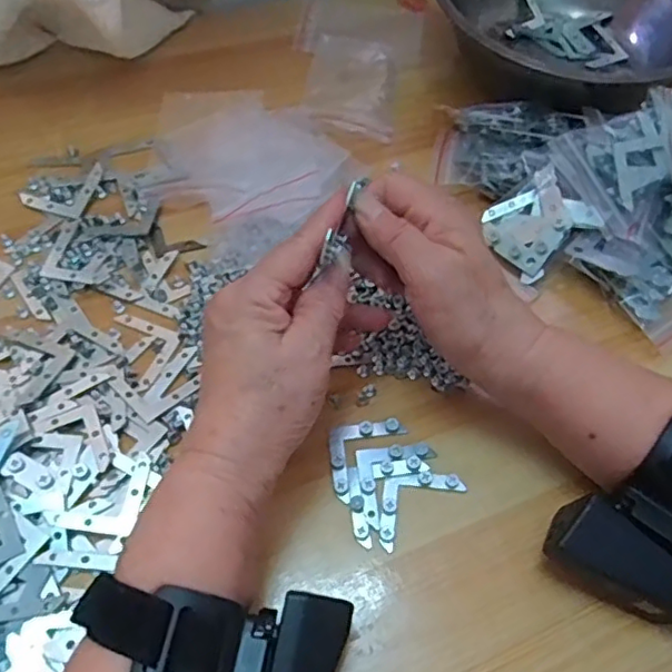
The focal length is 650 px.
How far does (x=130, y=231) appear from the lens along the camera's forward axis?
1.410ft

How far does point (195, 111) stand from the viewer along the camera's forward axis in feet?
1.59

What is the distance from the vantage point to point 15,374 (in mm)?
372

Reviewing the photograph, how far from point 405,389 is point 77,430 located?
0.574ft

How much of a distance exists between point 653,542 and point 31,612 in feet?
0.92

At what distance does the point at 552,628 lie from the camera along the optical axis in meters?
0.29

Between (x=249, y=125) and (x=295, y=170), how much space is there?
0.207 ft

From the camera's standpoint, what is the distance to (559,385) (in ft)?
0.95

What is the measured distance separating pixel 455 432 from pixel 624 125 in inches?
8.94

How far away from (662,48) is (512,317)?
0.35m

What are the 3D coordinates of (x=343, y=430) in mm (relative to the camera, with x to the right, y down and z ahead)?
(5, 51, 351)

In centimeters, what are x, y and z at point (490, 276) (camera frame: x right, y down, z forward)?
(7.0, -2.7, 29.1)

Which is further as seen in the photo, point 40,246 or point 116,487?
point 40,246

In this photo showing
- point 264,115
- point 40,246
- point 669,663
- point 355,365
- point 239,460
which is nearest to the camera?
point 239,460

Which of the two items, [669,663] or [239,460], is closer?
[239,460]

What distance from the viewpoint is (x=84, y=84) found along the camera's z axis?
521 mm

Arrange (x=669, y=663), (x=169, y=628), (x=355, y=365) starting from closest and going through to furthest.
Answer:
1. (x=169, y=628)
2. (x=669, y=663)
3. (x=355, y=365)

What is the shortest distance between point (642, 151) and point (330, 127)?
0.21m

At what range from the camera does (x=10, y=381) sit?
36.9 cm

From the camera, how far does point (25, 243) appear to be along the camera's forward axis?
42.7 centimetres

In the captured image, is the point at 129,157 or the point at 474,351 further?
the point at 129,157

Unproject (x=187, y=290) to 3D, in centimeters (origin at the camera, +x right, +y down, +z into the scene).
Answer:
(-8.8, -2.6, 40.4)

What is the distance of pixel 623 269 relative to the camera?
386 millimetres
